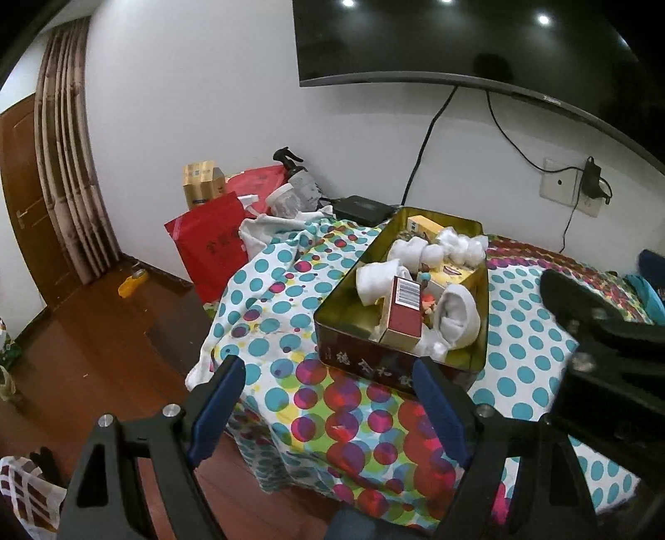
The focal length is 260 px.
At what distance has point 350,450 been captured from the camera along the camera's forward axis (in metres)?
0.172

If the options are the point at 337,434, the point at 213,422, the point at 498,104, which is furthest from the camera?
the point at 498,104

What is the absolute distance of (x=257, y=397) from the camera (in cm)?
21.9

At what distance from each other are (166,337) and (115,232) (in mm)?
2139

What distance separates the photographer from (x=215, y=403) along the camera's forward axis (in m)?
0.076

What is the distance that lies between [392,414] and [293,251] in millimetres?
308

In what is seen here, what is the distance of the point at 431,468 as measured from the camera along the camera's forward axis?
0.150m

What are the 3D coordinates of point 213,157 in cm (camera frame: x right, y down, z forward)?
(-38.6, -43.5, 72.3)

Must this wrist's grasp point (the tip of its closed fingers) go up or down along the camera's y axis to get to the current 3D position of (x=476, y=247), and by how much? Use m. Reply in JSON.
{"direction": "up", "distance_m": 0.084}

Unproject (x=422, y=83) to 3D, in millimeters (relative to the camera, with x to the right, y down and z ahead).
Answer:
(190, -409, 368)

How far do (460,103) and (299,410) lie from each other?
57.3 centimetres

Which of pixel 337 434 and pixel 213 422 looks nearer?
pixel 213 422

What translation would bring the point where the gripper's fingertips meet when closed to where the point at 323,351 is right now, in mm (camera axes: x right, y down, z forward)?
(-3, 26, 104)

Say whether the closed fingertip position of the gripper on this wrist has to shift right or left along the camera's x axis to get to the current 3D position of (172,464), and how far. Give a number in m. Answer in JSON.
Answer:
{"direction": "left", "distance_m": 0.041}

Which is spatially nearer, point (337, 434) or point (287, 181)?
point (337, 434)

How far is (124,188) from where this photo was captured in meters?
1.198

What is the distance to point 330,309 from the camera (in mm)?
255

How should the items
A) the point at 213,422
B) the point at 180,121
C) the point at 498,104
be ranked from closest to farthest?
the point at 213,422 → the point at 498,104 → the point at 180,121

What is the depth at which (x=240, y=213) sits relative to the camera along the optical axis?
45.6cm

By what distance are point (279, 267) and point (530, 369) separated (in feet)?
1.260

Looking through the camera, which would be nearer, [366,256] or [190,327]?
[366,256]

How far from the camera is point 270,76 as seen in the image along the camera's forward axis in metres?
0.480

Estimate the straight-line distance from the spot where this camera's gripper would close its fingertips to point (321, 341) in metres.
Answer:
0.099

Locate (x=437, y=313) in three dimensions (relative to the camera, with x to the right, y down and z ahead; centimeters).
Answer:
(11.0, 2.7, 24.0)

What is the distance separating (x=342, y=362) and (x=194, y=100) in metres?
0.934

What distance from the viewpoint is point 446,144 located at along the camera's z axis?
1.396 feet

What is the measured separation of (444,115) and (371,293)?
0.415m
